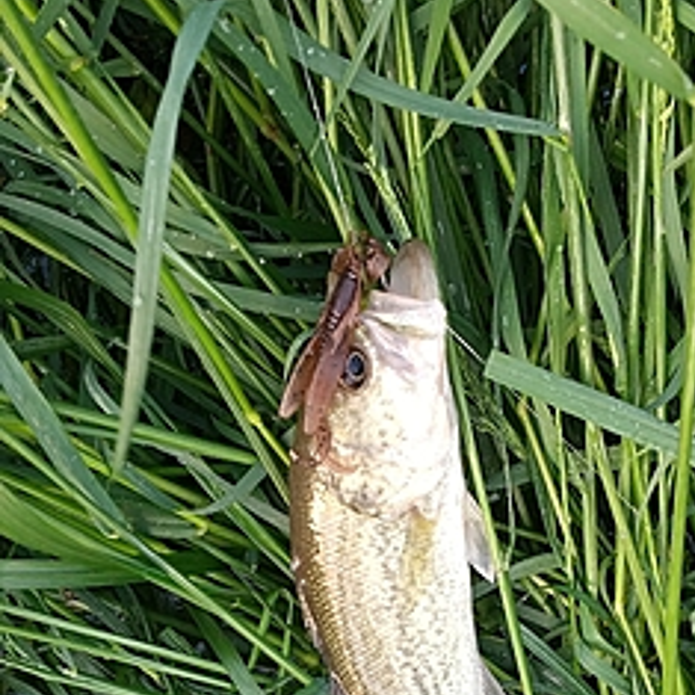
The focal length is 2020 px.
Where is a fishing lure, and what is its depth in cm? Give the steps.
Location: (332, 335)
Edge pixels: (303, 427), (368, 235)
Span in the image = √((368 - 303)² + (427 - 235)²) = 203 px
Real span ≈ 6.7 cm
Depth = focal length × real span / span in the image = 2020 × 6.7 / 203 = 66.7 cm
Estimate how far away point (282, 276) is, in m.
0.77
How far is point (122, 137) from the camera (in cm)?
71.6
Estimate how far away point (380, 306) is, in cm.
65.6
